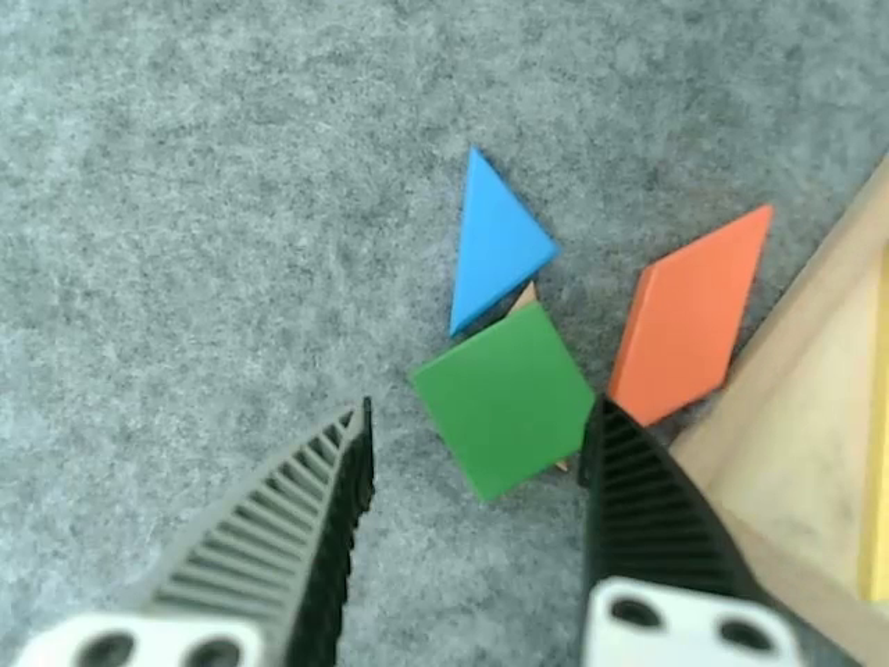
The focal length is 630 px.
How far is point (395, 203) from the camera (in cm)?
14.8
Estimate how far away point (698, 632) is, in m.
0.071
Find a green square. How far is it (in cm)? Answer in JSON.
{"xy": [507, 396], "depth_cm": 13.4}
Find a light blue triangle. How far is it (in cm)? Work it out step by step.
Pixel: (493, 256)
Endpoints: (459, 241), (558, 252)
Apparent span = √((558 - 459)² + (252 - 241)²) = 100 px
True span ≈ 2.2 cm
Depth = focal length × true span / apparent span = 630 × 2.2 / 100 = 13.9 cm
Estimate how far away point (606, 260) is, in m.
0.151
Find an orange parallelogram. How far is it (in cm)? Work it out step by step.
Pixel: (688, 327)
Endpoints: (655, 422), (709, 234)
Apparent span = √((709 - 655)² + (422 - 234)²) = 196 px
True span ≈ 4.4 cm
Depth = focal length × true span / apparent span = 630 × 4.4 / 196 = 14.1 cm
